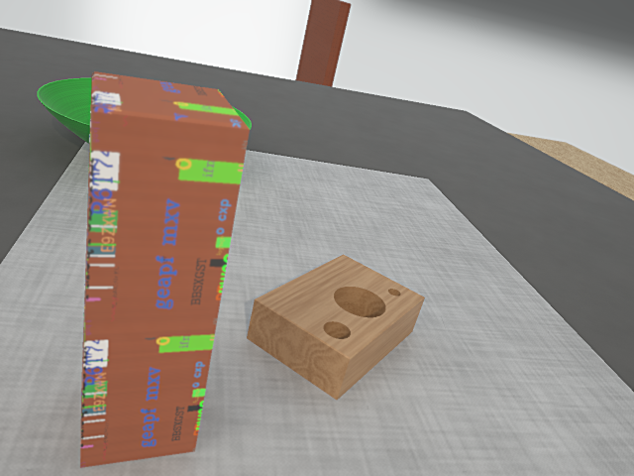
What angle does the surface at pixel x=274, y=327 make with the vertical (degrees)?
around 0°
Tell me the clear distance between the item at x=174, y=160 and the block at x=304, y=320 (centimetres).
around 4.1 centimeters
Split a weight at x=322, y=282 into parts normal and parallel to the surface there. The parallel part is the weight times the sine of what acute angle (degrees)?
around 0°
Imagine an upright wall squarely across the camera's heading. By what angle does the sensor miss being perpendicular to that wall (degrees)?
around 65°
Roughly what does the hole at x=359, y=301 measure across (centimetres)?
around 2.6 centimeters
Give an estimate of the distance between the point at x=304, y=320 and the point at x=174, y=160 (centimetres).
around 11.7 centimeters
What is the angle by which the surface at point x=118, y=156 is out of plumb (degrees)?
around 0°
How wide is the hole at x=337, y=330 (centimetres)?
around 1.2 centimeters
